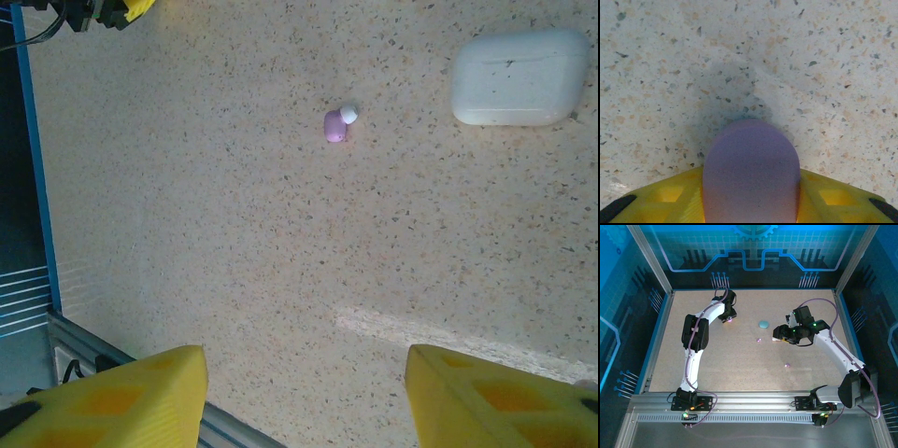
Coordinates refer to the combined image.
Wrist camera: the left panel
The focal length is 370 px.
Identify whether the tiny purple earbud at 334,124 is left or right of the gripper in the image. right
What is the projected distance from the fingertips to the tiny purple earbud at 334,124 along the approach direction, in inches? 7.4 inches
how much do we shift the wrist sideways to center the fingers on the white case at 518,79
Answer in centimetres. 10.4 centimetres to the right
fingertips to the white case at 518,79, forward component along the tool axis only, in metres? 0.122 metres
